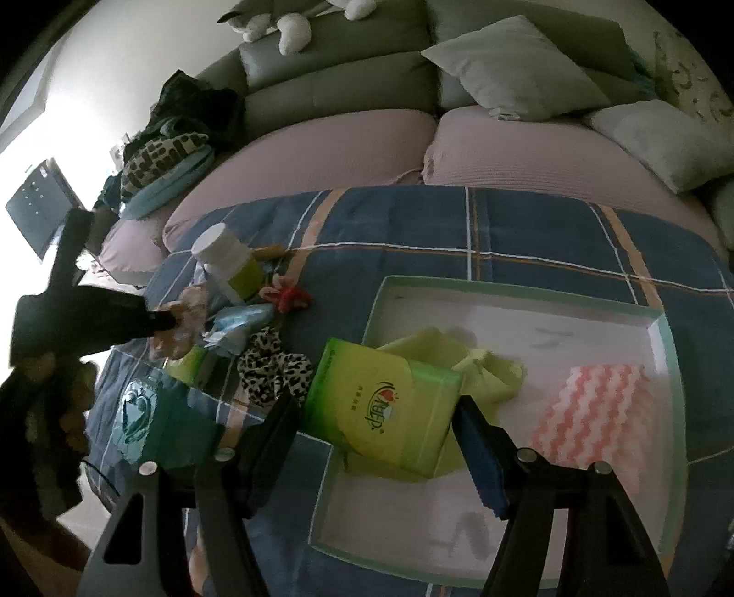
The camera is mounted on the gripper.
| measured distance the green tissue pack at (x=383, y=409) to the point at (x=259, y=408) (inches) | 6.9 |
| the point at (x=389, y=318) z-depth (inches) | 9.9 |
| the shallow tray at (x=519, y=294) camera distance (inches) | 8.5 |
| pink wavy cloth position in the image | (x=597, y=413) |
